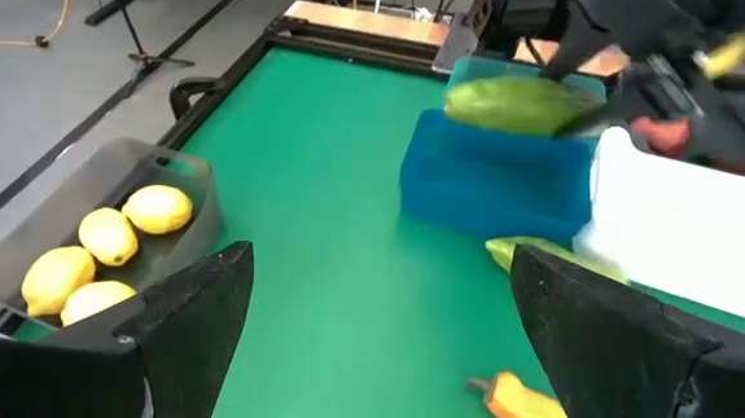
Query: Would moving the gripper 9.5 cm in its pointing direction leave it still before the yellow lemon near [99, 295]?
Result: yes
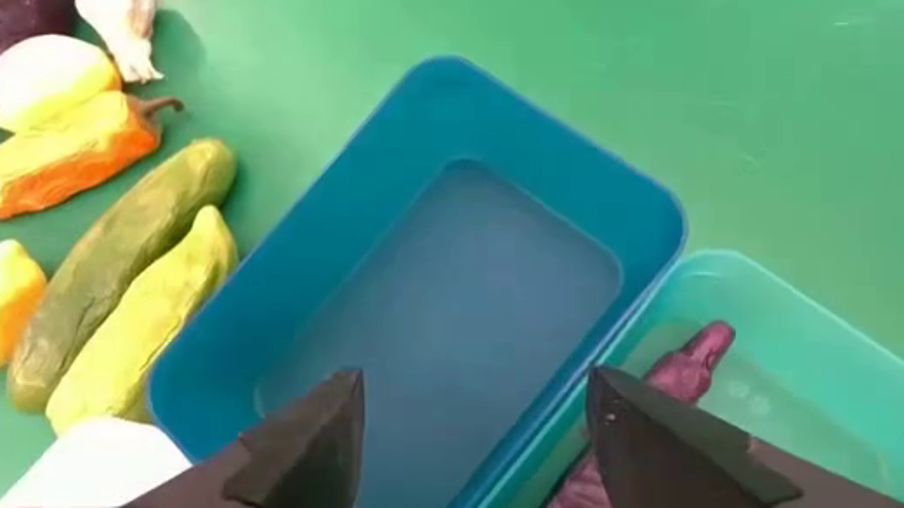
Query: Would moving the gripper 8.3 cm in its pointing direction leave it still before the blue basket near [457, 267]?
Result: yes
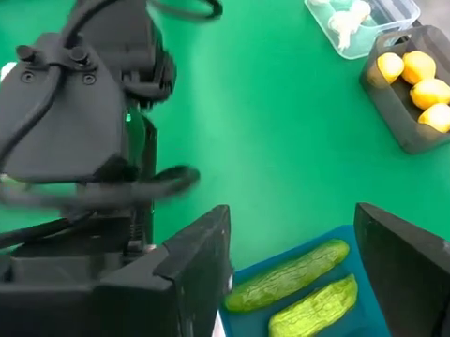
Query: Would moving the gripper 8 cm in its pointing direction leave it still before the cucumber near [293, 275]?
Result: yes
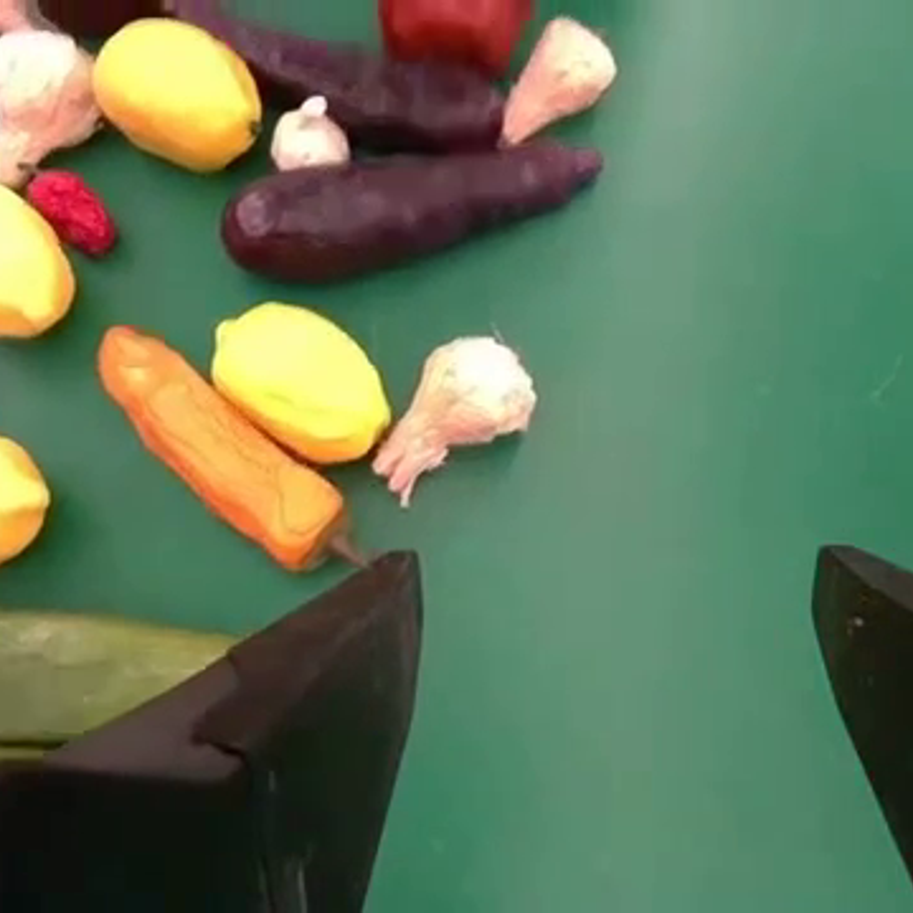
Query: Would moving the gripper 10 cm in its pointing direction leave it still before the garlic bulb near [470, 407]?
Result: yes
